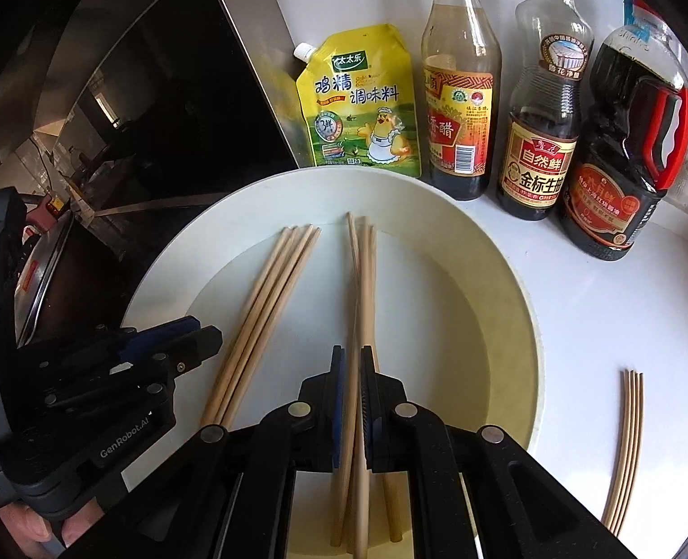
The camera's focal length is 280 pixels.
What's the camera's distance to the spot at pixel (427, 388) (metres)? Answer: I'd say 0.156 m.
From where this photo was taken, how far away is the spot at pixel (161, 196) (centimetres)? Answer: About 40.8 cm.
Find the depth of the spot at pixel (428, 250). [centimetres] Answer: 20.0 cm, roughly.
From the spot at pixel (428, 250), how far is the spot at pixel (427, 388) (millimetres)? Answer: 99 mm
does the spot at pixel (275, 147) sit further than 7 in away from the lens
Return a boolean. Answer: True
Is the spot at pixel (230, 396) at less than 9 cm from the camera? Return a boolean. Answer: False
